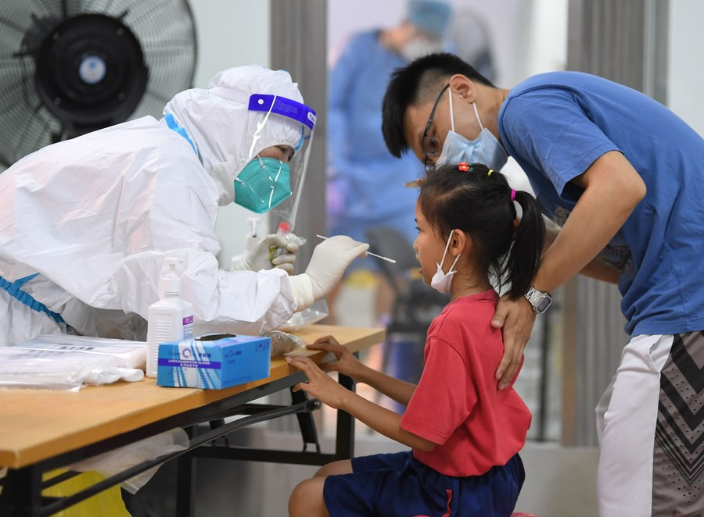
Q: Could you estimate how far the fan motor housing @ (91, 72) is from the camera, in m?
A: The photo places the fan motor housing @ (91, 72) at a depth of 3.02 m.
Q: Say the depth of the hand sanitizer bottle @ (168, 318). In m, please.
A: The photo places the hand sanitizer bottle @ (168, 318) at a depth of 1.70 m.
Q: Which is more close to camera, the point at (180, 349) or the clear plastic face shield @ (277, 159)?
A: Weighing the point at (180, 349) against the clear plastic face shield @ (277, 159) for camera distance, the nearer is the point at (180, 349).
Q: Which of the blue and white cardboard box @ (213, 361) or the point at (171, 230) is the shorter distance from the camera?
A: Looking at the blue and white cardboard box @ (213, 361) and the point at (171, 230), what sits nearer the lens is the blue and white cardboard box @ (213, 361).
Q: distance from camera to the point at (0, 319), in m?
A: The camera depth at the point at (0, 319) is 1.92 m.
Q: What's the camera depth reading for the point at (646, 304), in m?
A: Along the camera's viewing axis, the point at (646, 304) is 1.92 m out.
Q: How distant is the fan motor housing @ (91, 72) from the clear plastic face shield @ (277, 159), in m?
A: The 3D distance between the clear plastic face shield @ (277, 159) and the fan motor housing @ (91, 72) comes to 0.99 m.
